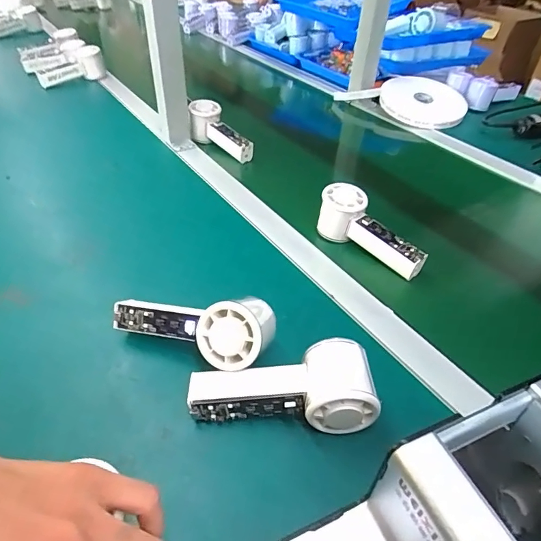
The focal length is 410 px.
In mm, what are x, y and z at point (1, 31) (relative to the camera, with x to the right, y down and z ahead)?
(-870, -773, 1307)

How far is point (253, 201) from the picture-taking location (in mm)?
587

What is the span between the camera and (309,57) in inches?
42.24

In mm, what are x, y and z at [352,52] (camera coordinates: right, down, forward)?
(193, -512, 950)

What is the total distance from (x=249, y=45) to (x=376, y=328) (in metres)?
1.14

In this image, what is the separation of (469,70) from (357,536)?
3.543 feet

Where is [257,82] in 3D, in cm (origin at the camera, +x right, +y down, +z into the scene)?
(-3.9, -58.2, 125.8)

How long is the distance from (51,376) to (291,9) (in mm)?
1141

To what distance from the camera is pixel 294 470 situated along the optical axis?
31.8 cm

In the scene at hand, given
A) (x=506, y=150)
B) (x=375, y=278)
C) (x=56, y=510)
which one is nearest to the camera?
(x=56, y=510)

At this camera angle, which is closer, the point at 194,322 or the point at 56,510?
the point at 56,510

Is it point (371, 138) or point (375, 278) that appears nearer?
point (375, 278)

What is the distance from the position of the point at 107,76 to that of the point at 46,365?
2.427ft

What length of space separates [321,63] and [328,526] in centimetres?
108.2

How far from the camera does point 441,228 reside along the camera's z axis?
575mm

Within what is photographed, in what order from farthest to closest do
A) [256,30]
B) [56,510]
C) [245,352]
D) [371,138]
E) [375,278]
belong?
[256,30], [371,138], [375,278], [245,352], [56,510]

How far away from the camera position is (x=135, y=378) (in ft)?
3.35

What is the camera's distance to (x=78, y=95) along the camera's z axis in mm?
984

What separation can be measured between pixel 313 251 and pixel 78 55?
0.83 m

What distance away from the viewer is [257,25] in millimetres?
1270

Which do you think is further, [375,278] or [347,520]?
[375,278]

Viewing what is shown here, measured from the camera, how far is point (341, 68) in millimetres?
1015

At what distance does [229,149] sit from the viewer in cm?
70.1
